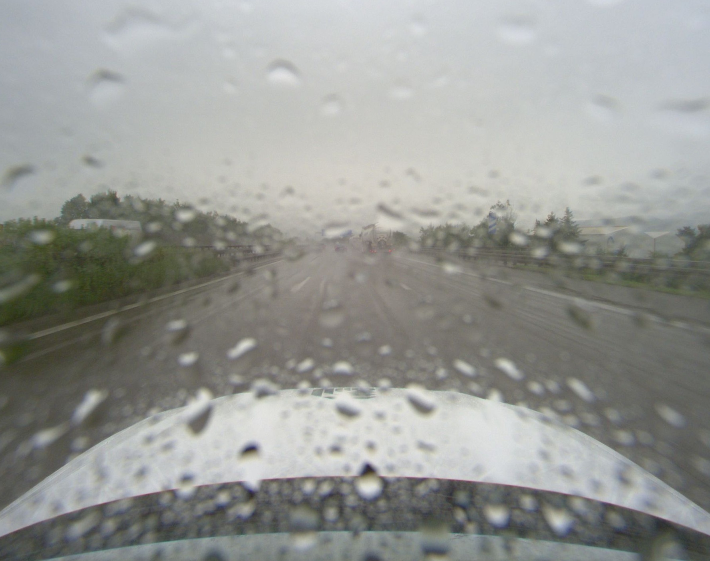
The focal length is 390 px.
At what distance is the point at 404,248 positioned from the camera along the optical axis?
4130 cm

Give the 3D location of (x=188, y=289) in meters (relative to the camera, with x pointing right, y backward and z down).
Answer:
(-5.79, -13.32, 0.26)

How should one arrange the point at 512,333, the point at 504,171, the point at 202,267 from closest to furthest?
1. the point at 512,333
2. the point at 202,267
3. the point at 504,171

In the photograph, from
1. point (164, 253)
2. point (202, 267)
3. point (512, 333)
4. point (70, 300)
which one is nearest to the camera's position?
point (512, 333)

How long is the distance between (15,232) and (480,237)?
87.9ft

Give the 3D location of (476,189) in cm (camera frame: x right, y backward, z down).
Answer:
(912, -2886, -679)

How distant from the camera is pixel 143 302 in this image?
10.2 metres

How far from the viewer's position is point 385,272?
137 feet

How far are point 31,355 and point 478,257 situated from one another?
1064 inches

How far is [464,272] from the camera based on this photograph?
1171 inches

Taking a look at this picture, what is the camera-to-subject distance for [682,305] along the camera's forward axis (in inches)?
361

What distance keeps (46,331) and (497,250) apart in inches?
1086

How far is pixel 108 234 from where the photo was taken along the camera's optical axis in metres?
11.3

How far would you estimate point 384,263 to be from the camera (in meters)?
41.7

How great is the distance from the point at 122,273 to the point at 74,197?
153 ft

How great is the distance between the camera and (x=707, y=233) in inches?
2360

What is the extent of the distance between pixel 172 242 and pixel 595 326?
18.1m

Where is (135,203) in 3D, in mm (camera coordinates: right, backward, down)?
(-33527, -56909, -11672)

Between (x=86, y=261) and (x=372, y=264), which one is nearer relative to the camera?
(x=86, y=261)

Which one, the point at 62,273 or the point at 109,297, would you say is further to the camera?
the point at 109,297

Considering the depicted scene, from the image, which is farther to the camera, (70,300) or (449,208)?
(449,208)

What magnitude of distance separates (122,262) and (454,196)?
24.0 meters

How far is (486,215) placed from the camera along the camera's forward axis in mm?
28926
